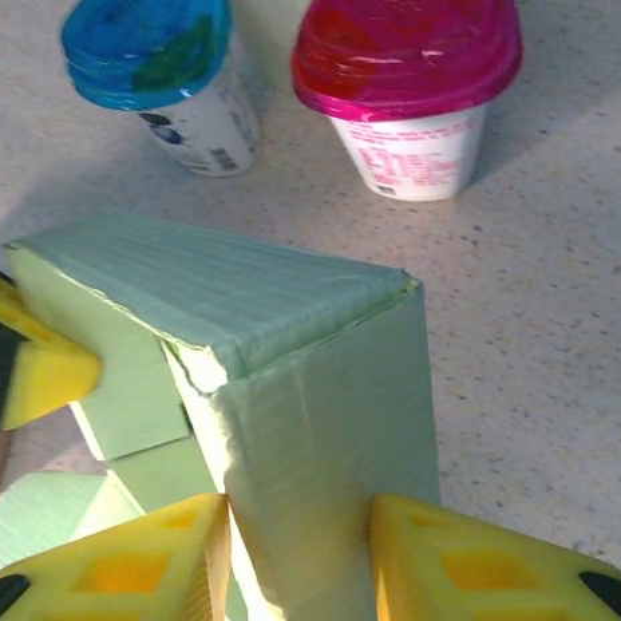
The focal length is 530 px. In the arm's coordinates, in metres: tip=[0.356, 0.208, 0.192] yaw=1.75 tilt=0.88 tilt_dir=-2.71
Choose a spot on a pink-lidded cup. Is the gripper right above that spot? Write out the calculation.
Pink-lidded cup: pixel (410, 80)
Going straight down, the gripper lands at: (298, 521)
Offset right in the picture ~ 0.027 m
Offset up in the picture ~ 0.167 m
Picture right, in the arm's axes = (cos(yaw), sin(yaw)) = (cos(1.75), sin(1.75)) = (-0.178, 0.984)
Picture up, in the arm's axes = (-sin(yaw), cos(yaw)) = (-0.984, -0.178)
Move = offset right * picture right + offset up * picture up = 0.027 * (-0.178, 0.984) + 0.167 * (-0.984, -0.178) = (-0.169, -0.003) m
New position = tip + move = (0.356, 0.208) + (-0.169, -0.003) = (0.187, 0.205) m
Length of the move = sqrt((-0.169)**2 + (-0.003)**2) = 0.169 m
Lined up (within 0.02 m)? 0.169 >= 0.02, so no
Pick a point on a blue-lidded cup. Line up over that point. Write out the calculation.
Blue-lidded cup: pixel (162, 74)
Going straight down, the gripper lands at: (298, 521)
Offset right in the picture ~ -0.094 m
Offset up in the picture ~ 0.216 m
Picture right, in the arm's axes = (cos(yaw), sin(yaw)) = (cos(1.75), sin(1.75)) = (-0.178, 0.984)
Picture up, in the arm's axes = (-sin(yaw), cos(yaw)) = (-0.984, -0.178)
Move = offset right * picture right + offset up * picture up = -0.094 * (-0.178, 0.984) + 0.216 * (-0.984, -0.178) = (-0.196, -0.131) m
New position = tip + move = (0.356, 0.208) + (-0.196, -0.131) = (0.160, 0.077) m
Length of the move = sqrt((-0.196)**2 + (-0.131)**2) = 0.236 m
Already lined up (within 0.02 m)? 0.236 >= 0.02, so no
